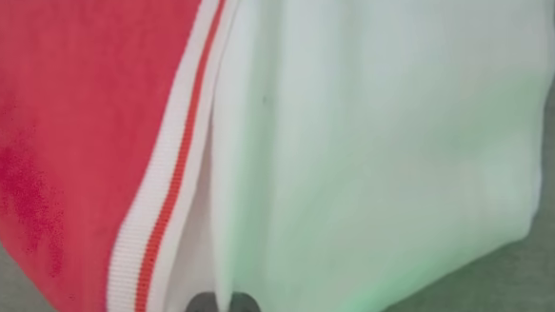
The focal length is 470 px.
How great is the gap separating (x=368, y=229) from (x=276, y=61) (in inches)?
1.93

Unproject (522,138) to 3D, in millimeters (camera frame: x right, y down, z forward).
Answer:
(60, -4, 128)

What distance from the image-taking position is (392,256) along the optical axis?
117 millimetres

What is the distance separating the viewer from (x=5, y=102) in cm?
17.1

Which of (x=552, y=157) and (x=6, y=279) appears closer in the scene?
(x=552, y=157)

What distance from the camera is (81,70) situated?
0.545ft

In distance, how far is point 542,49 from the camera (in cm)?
13.1

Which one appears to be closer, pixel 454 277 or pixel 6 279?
pixel 454 277

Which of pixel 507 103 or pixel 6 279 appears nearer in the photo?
pixel 507 103

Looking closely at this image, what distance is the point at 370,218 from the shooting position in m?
0.12

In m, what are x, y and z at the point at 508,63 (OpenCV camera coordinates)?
(0.056, -0.022, 0.130)

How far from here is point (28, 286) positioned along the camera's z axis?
176 millimetres

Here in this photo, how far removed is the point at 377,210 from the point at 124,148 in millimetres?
84

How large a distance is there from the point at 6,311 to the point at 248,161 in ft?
0.45

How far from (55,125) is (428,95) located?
0.397 ft

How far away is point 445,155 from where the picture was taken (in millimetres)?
126

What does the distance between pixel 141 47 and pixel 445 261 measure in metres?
0.11

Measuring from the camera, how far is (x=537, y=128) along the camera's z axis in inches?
5.06

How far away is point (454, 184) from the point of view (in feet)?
0.41

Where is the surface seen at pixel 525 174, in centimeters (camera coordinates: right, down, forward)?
(6.2, 0.5, 12.6)

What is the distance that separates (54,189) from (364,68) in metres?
0.11
